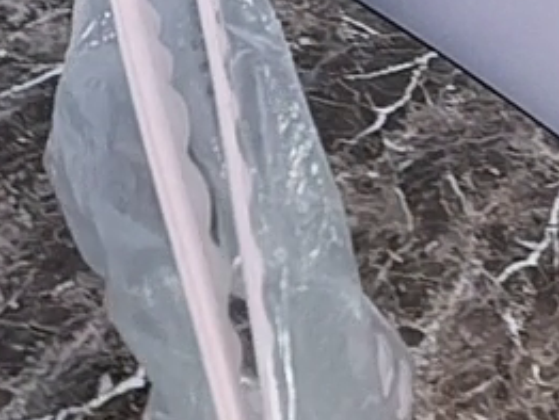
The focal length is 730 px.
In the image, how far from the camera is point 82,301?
40.9 centimetres

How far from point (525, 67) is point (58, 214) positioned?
0.490 metres

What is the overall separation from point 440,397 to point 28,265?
0.257 metres

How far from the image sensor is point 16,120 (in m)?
0.497

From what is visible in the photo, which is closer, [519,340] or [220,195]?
[220,195]

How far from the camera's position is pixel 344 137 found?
21.98 inches

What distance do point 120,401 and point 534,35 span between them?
536 millimetres

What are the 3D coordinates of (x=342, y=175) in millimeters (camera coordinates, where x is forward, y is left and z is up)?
(527, -45, 25)

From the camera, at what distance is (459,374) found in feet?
1.416

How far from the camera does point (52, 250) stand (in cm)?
42.8

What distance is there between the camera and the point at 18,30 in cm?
56.8

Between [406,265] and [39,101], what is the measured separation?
28.7cm

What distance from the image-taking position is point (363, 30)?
0.674 metres

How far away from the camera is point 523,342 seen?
45.9 cm

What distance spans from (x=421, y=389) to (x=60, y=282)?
22.2 cm

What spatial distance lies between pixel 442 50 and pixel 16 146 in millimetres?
470

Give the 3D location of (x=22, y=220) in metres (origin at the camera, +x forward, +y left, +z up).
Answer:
(0.438, 0.160, -0.005)

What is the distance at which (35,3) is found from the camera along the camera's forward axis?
600 mm

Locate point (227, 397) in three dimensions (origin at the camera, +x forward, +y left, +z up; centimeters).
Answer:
(9.3, 0.7, -2.4)
